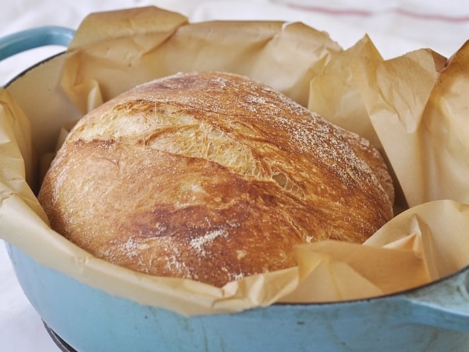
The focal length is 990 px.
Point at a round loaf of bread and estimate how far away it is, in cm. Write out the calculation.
Location: (212, 180)
Edges: (44, 180), (391, 180)
Apparent size = 391 - 44 = 347 px
True size ≈ 21.8 cm
Depth = focal length × true size / apparent size = 990 × 21.8 / 347 = 62.2 cm
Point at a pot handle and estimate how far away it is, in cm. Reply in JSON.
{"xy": [8, 50], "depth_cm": 75.3}
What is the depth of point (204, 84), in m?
0.693
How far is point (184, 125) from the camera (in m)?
0.639
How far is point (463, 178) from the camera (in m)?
0.668
